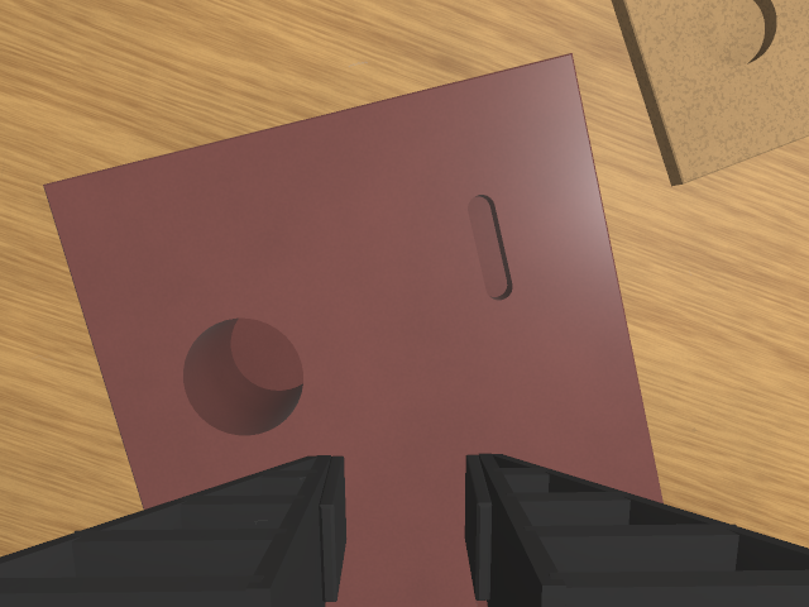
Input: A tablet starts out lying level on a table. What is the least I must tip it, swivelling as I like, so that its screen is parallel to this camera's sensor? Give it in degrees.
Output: 7
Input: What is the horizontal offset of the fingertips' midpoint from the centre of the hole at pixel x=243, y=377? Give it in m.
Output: 0.041
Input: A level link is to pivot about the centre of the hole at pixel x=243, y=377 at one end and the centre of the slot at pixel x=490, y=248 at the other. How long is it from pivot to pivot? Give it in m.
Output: 0.070
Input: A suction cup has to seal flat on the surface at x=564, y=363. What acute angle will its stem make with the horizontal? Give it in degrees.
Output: 90
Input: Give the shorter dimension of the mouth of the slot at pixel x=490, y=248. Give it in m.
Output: 0.007
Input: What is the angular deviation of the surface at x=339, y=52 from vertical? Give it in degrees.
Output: 90
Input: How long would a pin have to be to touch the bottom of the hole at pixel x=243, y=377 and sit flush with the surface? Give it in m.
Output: 0.045
